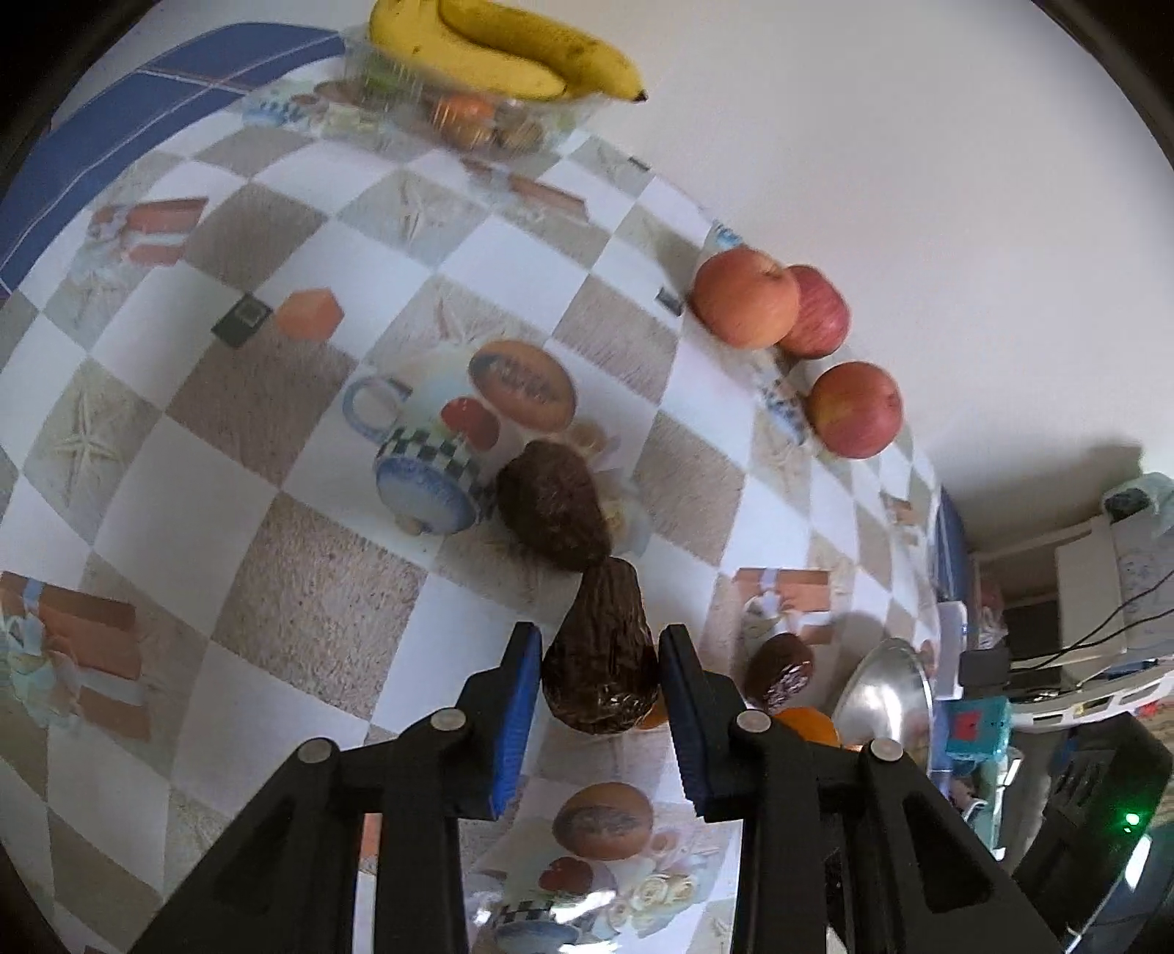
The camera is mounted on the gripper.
Based on the image, is the wrinkled dark fruit at (x=548, y=501) less than 1 centimeter across? Reply YES or NO.
NO
would the wrinkled dark fruit at (x=548, y=501) travel farther from the camera or closer to it on its way to the steel bowl at (x=886, y=700)?
Farther
To put the steel bowl at (x=886, y=700) at the wrinkled dark fruit at (x=548, y=501), which way in the frame must it move? Answer with up or down.
Up
Given that the steel bowl at (x=886, y=700) won't move, must the wrinkled dark fruit at (x=548, y=501) go left or right to reach it?
Right
